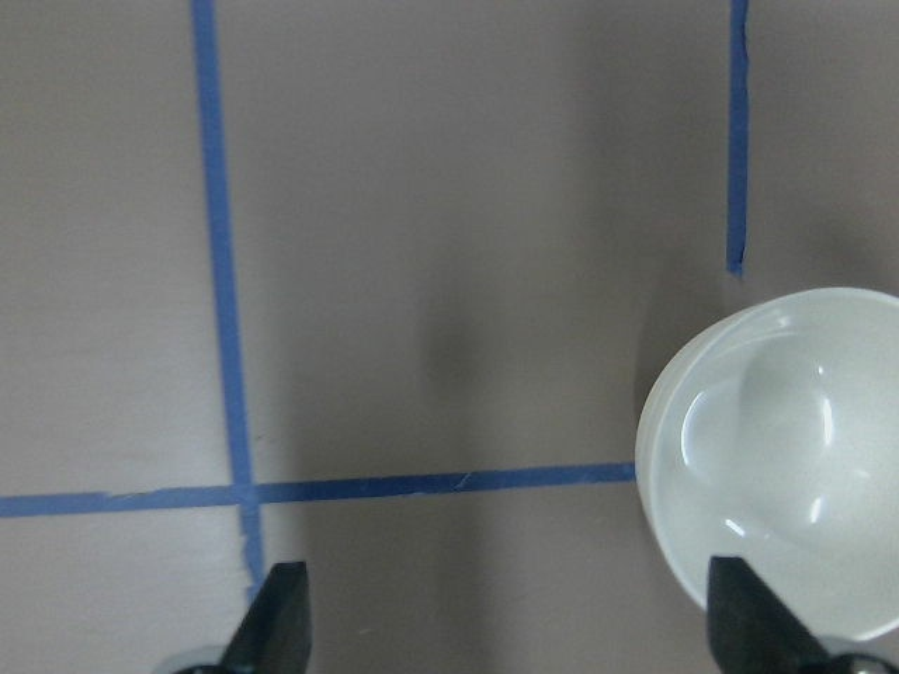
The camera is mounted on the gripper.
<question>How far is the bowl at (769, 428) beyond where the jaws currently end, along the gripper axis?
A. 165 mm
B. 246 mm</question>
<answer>A</answer>
